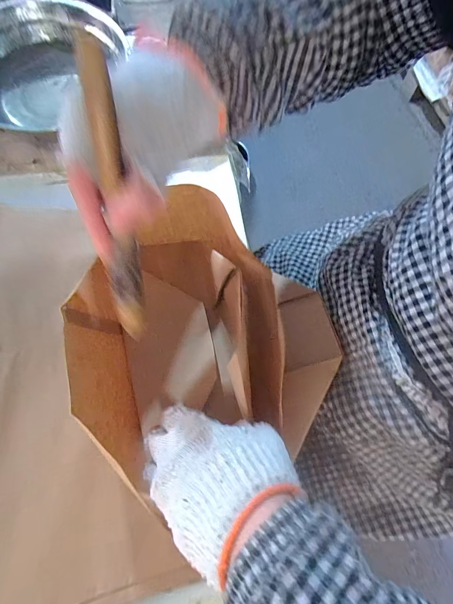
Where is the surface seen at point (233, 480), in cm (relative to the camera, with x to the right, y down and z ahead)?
(0.4, 9.8, 17.1)

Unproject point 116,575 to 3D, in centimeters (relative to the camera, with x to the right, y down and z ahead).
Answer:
(-9.0, 22.4, 25.6)

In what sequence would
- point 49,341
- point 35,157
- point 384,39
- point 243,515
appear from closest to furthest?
1. point 243,515
2. point 384,39
3. point 49,341
4. point 35,157

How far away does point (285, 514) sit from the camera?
0.149 meters

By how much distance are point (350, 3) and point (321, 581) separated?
348 mm

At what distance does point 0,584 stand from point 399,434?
336mm

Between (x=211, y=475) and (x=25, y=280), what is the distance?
0.947 ft

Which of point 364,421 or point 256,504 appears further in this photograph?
point 364,421

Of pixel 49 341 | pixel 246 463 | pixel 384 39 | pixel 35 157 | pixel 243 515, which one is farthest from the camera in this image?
pixel 35 157

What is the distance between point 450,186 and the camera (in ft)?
0.607

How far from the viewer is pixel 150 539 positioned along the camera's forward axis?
0.266 metres

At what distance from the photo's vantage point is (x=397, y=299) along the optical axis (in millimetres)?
252

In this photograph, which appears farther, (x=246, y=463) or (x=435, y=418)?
(x=435, y=418)

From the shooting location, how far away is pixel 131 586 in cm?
25.5

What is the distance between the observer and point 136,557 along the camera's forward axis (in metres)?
0.261

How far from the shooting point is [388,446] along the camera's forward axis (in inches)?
11.43

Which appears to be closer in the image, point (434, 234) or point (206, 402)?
point (434, 234)

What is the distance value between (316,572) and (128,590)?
0.213m

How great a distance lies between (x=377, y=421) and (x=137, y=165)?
11.06 inches

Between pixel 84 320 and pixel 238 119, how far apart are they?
0.651 ft

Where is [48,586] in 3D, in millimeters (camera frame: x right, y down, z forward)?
(-140, 224, 245)

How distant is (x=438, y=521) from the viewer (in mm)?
333

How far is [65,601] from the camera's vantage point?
0.245 metres
